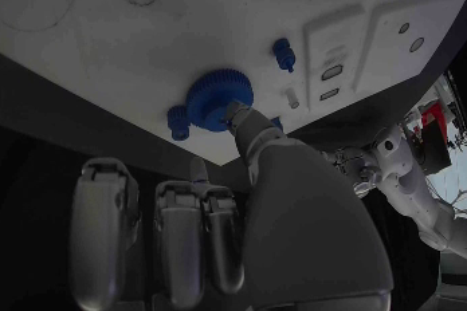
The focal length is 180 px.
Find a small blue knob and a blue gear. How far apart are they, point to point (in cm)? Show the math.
Small blue knob: at (177, 118), depth ≈ 14.7 cm
Blue gear: at (208, 98), depth ≈ 13.6 cm
Gap in the image plane ≈ 3.1 cm
Depth gap = 14.7 - 13.6 = 1.1 cm
Straight-line distance = √(gap in the image plane² + depth gap²) = √(3.1² + 1.1²) = 3.3 cm
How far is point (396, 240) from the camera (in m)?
1.002
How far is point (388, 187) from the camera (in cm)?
32.8
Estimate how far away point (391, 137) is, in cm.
28.1
